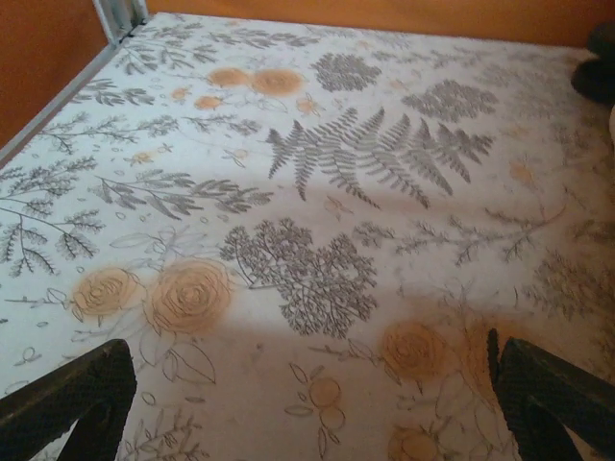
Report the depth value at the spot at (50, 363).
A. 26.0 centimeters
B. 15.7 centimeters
B.
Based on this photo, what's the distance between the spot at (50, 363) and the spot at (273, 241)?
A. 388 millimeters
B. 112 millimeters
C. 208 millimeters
B.
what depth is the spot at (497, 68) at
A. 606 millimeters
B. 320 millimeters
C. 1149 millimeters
B.
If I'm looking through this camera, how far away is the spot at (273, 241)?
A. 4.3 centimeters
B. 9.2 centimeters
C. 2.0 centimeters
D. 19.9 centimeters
D.
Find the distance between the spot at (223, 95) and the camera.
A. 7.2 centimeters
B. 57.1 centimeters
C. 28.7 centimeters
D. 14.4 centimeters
C.
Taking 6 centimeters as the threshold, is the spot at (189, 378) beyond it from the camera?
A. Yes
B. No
A.
